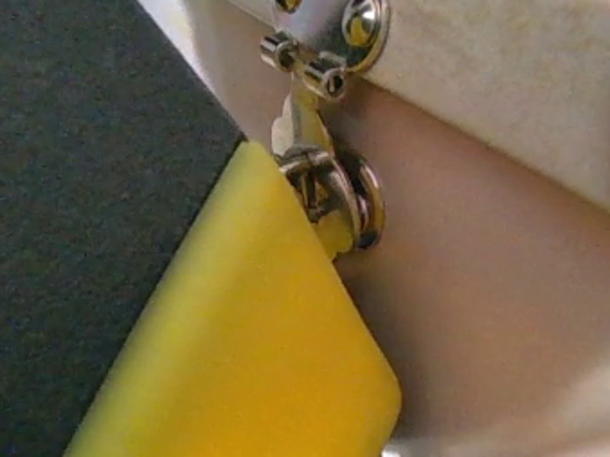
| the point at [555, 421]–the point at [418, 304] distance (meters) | 0.021 |
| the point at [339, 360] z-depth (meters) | 0.070 |
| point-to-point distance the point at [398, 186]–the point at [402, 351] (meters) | 0.021 |
